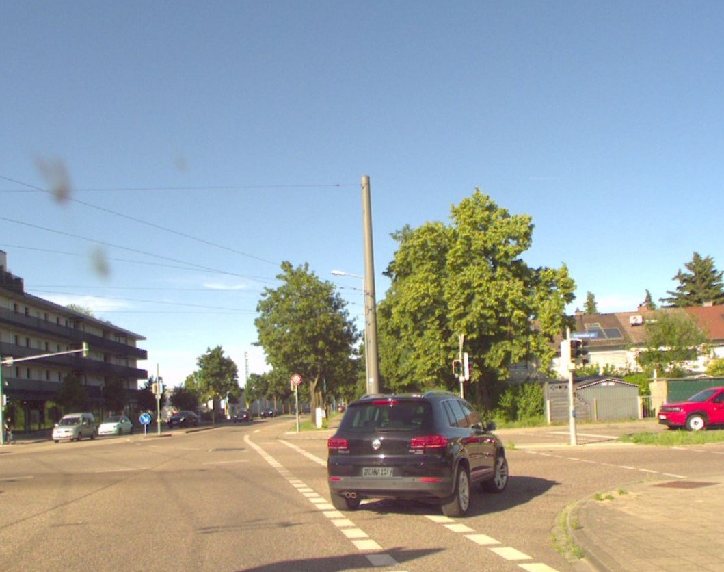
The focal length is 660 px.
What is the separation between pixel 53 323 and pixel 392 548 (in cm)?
6772

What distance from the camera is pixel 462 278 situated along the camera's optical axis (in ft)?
102

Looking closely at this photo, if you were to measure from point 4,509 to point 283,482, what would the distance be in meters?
5.16

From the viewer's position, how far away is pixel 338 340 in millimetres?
51122

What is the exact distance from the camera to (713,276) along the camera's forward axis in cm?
7574

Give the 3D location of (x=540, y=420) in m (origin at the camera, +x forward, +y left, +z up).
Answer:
(30.44, -7.86, -6.02)

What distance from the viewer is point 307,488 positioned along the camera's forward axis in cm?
1155

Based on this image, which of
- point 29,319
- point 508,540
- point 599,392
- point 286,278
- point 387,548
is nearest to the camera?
point 387,548

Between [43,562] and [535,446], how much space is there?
1630 cm

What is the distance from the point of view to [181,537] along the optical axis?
23.4 ft

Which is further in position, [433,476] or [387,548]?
[433,476]

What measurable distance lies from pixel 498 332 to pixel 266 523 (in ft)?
85.2

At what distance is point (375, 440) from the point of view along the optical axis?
27.3ft

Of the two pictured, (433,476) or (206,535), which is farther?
(433,476)

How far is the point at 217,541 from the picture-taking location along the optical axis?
6.96 m

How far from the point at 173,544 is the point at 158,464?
1048cm

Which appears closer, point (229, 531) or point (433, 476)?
point (229, 531)

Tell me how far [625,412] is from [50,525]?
27.8 metres

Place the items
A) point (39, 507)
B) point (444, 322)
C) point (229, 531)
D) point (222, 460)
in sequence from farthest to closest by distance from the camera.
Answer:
point (444, 322) → point (222, 460) → point (39, 507) → point (229, 531)

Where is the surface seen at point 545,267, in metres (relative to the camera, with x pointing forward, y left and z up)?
(34.75, -8.81, 0.69)

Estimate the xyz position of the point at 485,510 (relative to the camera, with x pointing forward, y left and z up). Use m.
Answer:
(9.04, -1.67, -3.04)

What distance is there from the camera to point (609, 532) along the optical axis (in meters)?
6.87

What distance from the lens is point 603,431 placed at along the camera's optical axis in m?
26.0
